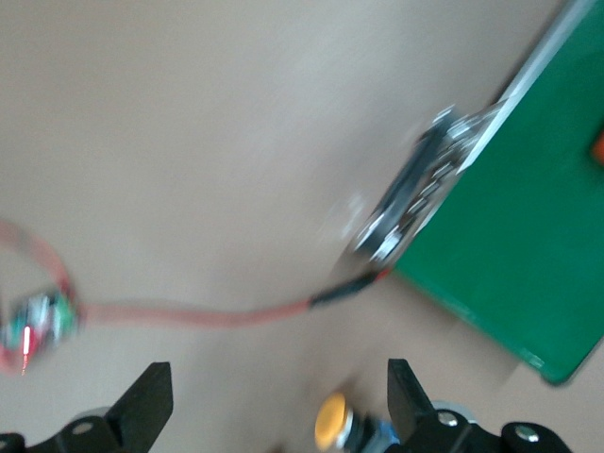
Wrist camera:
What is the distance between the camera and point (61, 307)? ~290 millimeters
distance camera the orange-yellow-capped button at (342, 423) ~289 millimeters
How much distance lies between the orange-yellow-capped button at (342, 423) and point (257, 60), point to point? ~296 millimeters
